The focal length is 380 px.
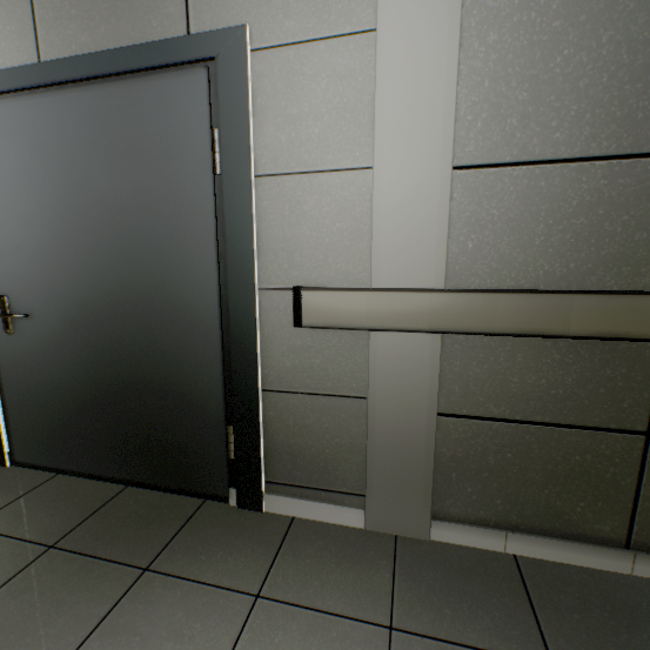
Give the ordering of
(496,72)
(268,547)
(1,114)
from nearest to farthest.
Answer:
1. (496,72)
2. (268,547)
3. (1,114)

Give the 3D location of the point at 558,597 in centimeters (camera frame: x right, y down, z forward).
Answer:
(88, 103, 144)

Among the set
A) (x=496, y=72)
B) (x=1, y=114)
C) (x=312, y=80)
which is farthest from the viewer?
(x=1, y=114)

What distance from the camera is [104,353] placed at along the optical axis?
1.96 metres

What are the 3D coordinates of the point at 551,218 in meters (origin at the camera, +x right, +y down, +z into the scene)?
(0.83, -0.39, 1.44)

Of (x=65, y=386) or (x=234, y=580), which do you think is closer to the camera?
(x=234, y=580)

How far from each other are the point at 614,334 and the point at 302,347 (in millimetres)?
1191

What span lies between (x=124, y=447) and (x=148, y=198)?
1344 millimetres

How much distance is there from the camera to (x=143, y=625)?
4.18 ft

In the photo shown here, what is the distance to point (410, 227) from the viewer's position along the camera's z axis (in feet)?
4.99

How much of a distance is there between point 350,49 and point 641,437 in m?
1.87

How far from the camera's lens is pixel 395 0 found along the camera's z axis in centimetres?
141

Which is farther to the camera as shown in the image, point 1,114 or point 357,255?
point 1,114

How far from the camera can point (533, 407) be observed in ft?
5.12

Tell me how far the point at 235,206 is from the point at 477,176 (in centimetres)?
99

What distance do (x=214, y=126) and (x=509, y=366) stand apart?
5.27 ft

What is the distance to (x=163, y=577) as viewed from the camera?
148 centimetres

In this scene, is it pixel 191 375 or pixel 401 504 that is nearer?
pixel 401 504

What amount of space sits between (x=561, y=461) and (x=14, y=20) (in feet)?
10.5

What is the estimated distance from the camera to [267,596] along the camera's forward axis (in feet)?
4.62

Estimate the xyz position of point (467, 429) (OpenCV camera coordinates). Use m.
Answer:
(0.60, 0.45, 1.63)

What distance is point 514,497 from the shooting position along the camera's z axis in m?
1.64

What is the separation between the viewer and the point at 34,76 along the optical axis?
1.77 m
